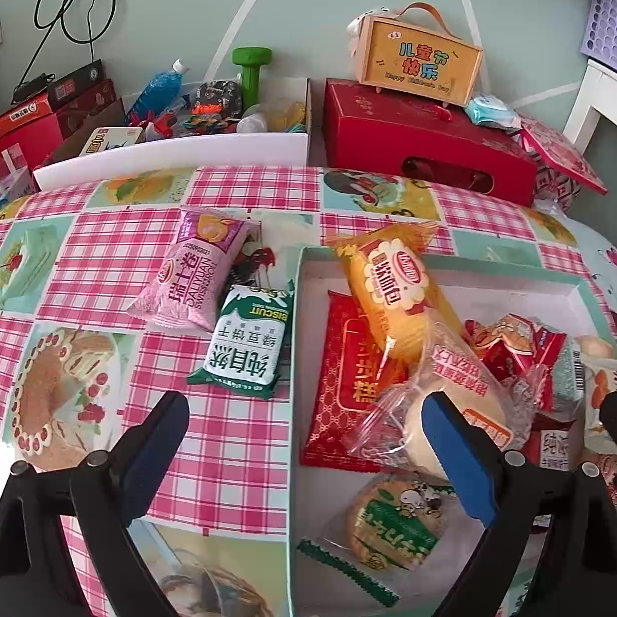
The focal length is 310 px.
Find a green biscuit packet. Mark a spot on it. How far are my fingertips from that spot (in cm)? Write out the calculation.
Where the fingertips would meet: pixel (302, 391), depth ≈ 13.1 cm
Green biscuit packet: pixel (250, 344), depth ≈ 17.2 cm
Forward = object depth - fingertip depth = 17.2 - 13.1 = 4.1 cm
Right of the fingertips ≈ -3.0 cm
Down from the fingertips ≈ -1.6 cm
Total distance = √(forward² + right² + down²) = √(4.1² + (-3.0)² + (-1.6)²) = 5.3 cm
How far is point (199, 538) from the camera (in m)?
0.129
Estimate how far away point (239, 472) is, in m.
0.154
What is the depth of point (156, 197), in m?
0.261
